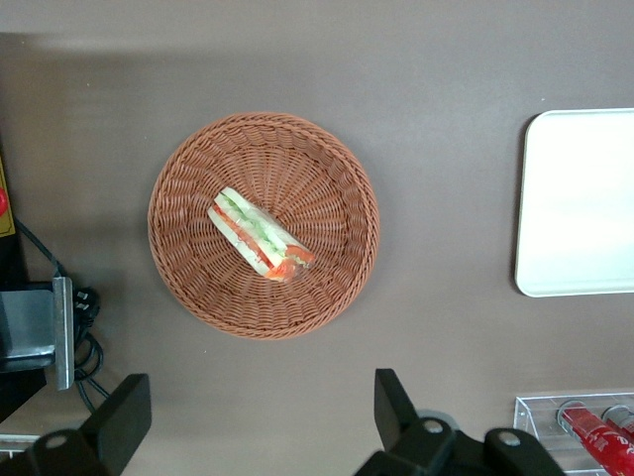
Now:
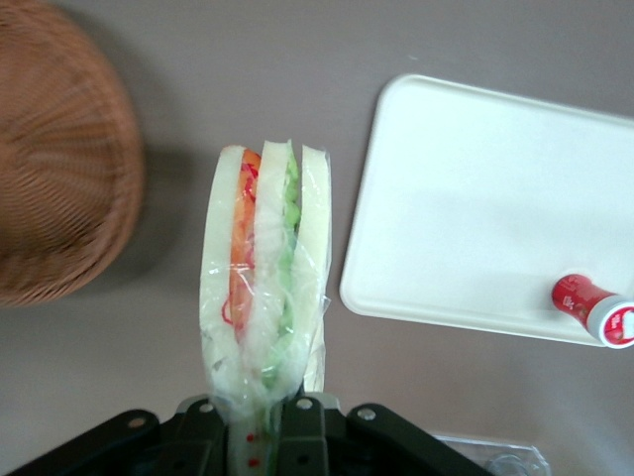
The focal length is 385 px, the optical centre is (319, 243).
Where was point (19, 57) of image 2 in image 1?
[282, 158]
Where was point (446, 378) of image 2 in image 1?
[610, 339]
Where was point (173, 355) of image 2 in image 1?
[391, 358]
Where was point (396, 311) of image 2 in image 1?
[561, 290]
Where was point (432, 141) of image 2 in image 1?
[569, 154]
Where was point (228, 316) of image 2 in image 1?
out of view
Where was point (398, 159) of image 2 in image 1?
[545, 173]
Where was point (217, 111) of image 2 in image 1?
[410, 166]
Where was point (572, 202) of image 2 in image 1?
out of view
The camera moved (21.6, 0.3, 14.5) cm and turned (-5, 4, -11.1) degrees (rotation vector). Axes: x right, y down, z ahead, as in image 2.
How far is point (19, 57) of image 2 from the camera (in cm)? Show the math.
Match in image 1: (282, 158)
Lens distortion: small
Corrected for the turn = (282, 158) rotated by (5, -4, 11.1) degrees = (275, 113)
Disparity in x = 275 - 19 = 256 px
Pixels from centre = 275 - 319 = -44 px
Depth = (focal length · move right - pixels from centre · move ahead) / disparity = (385 · 21.6 - (-44) · 14.5) / 256 = (8316 - (-638)) / 256 = 8954 / 256 = 35.0 cm
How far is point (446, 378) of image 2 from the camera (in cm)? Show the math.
Match in image 1: (610, 339)
Lens distortion: small
Corrected for the turn = (610, 339) rotated by (5, -4, 11.1) degrees = (545, 348)
Disparity in x = 545 - 446 = 99 px
Pixels from centre = 545 - 319 = 226 px
Depth = (focal length · move right - pixels from centre · move ahead) / disparity = (385 · 21.6 - 226 · 14.5) / 99 = (8316 - 3277) / 99 = 5039 / 99 = 50.9 cm
